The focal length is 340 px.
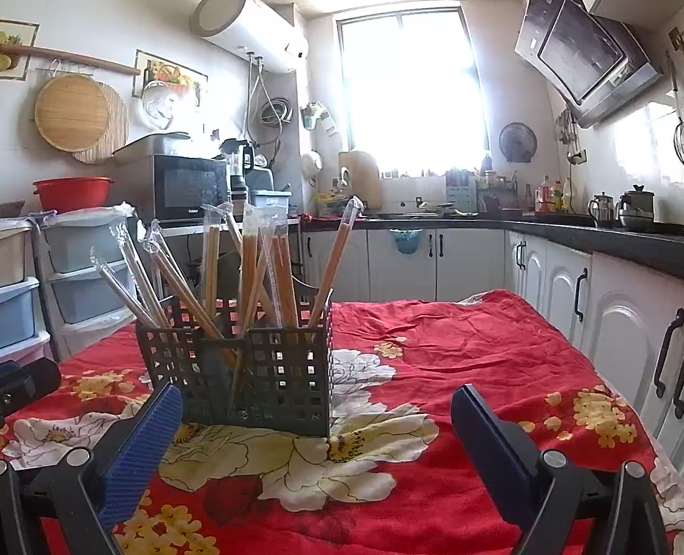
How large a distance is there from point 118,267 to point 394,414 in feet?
3.284

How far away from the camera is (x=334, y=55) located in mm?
2416

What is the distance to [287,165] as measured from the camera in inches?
91.91

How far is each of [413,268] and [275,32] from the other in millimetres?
1771

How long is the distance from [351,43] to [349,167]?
126.4cm

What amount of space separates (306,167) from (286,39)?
0.984 meters

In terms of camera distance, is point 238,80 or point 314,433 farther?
point 238,80

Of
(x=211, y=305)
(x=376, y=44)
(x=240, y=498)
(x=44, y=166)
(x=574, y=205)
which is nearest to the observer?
(x=240, y=498)

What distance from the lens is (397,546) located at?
0.490 feet

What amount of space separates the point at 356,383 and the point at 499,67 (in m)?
2.735

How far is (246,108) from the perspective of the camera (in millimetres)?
2076

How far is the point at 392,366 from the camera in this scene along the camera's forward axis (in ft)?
1.284

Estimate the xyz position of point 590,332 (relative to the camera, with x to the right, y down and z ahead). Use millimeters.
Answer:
(557, 112, 582)

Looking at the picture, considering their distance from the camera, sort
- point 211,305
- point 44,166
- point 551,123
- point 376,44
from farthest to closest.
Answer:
1. point 376,44
2. point 551,123
3. point 44,166
4. point 211,305

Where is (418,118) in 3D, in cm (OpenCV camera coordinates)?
(61.7, -126.0, 238.7)

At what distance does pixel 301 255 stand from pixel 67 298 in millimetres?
1500

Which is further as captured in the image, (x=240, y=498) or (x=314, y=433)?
(x=314, y=433)

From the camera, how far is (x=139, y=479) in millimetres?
65

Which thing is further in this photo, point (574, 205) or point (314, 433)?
point (574, 205)

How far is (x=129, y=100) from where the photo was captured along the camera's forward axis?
1191mm

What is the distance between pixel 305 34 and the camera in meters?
2.369

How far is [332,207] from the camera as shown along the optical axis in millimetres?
2479

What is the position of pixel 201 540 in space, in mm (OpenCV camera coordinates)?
(-85, 165, 146)
